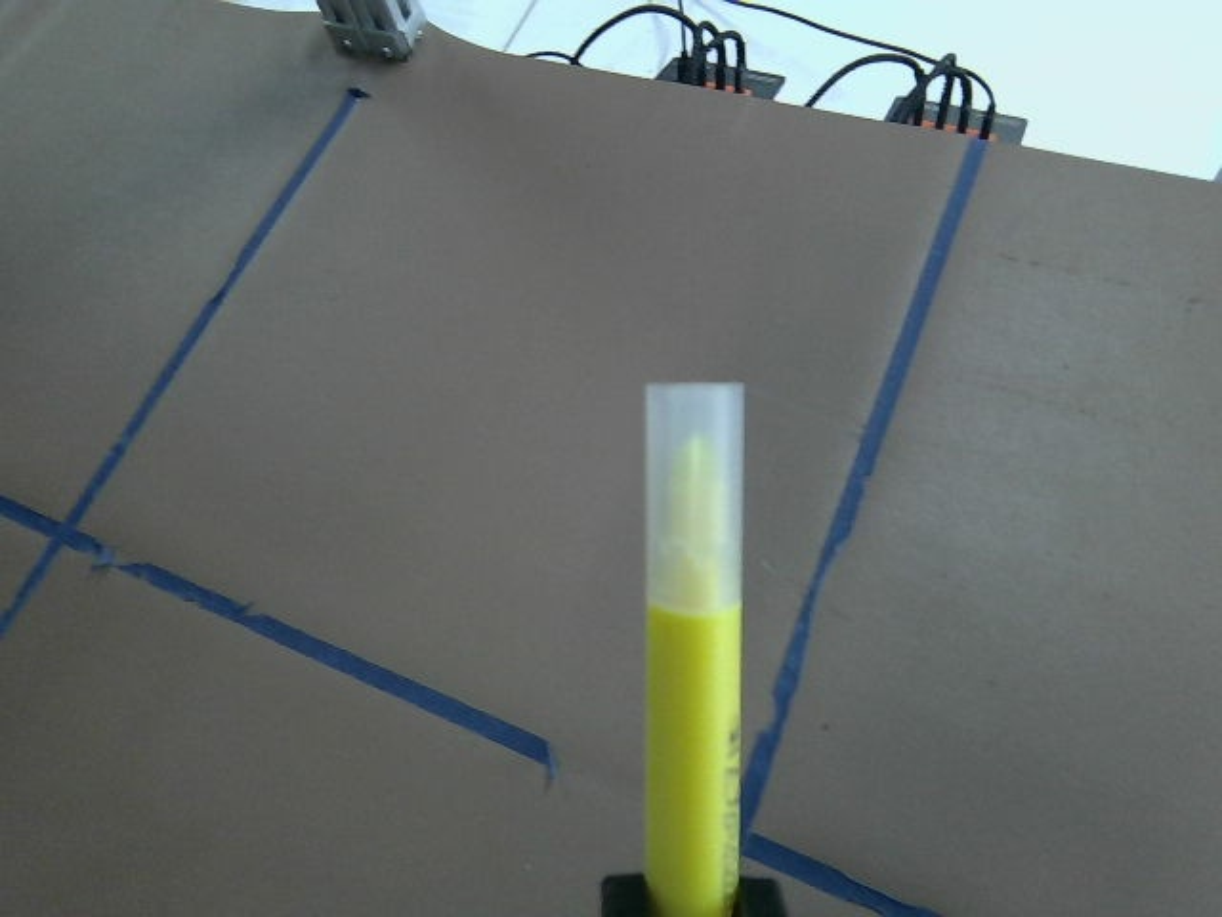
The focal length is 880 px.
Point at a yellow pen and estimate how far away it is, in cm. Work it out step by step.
Position in the image: (694, 421)
Edges: (648, 650), (739, 650)
Size in the image = 739 - 648 = 91 px
True size ≈ 1.3 cm
Distance from the camera = focal length × true size / size in the image = 880 × 1.3 / 91 = 12.6 cm
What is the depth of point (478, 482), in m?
0.473
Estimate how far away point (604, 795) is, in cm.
39.3
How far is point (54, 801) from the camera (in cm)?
43.7
